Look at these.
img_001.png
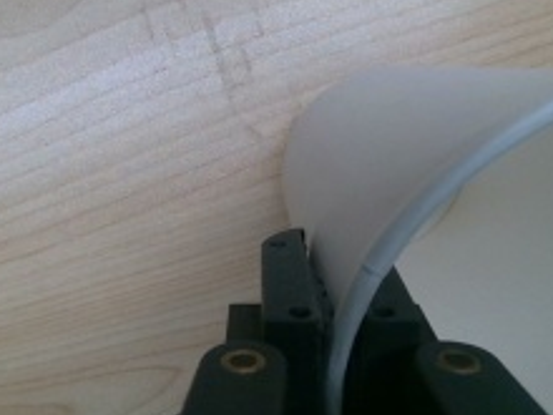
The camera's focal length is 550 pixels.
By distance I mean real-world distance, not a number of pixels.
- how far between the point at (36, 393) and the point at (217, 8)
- 146 millimeters
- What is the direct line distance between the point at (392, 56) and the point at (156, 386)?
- 142 millimeters
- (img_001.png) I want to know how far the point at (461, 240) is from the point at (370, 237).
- 117 millimeters
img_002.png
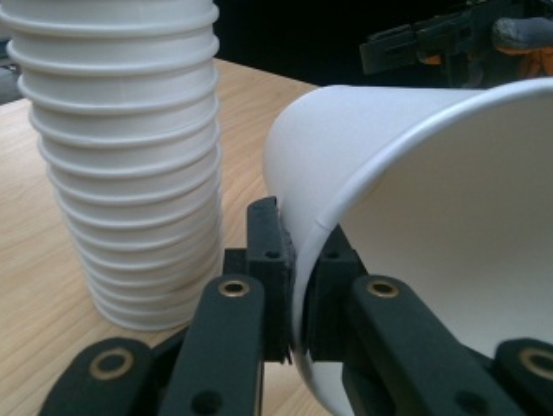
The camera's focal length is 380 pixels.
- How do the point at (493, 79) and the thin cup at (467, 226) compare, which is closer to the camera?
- The thin cup at (467, 226)
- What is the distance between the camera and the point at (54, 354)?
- 203 millimeters
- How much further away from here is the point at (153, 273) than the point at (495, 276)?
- 40 millimeters
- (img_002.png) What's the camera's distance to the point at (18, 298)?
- 228 millimeters
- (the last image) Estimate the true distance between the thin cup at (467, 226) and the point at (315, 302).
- 109 millimeters
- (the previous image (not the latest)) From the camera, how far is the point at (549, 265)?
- 165 millimeters
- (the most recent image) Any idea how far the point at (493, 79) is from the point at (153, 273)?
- 279 millimeters
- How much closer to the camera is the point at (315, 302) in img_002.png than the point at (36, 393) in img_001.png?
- 103 millimeters
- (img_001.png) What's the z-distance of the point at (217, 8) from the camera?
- 185 millimeters
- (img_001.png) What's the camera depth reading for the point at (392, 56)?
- 194 millimeters
